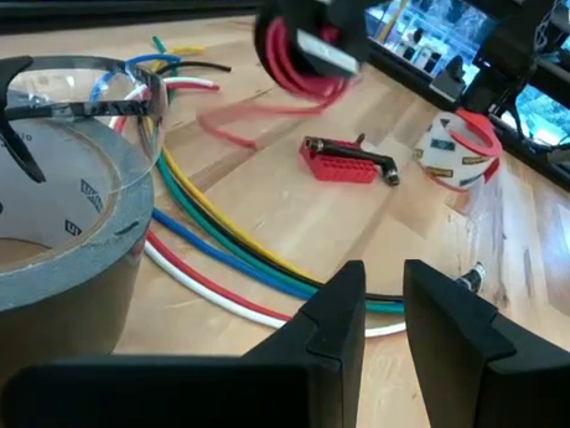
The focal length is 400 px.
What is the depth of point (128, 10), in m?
0.395
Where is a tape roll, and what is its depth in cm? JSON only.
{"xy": [456, 150], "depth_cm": 43.3}
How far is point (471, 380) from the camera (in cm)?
5.9
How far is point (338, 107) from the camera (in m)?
0.488
